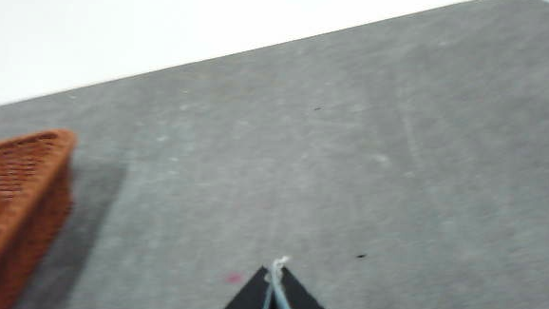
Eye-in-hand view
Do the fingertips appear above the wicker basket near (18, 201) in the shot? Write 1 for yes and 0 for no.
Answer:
0
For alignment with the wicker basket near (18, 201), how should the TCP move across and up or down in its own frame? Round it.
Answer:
19 cm to the left, then 4 cm down
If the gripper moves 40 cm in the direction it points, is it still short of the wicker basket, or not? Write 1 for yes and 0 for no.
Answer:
0
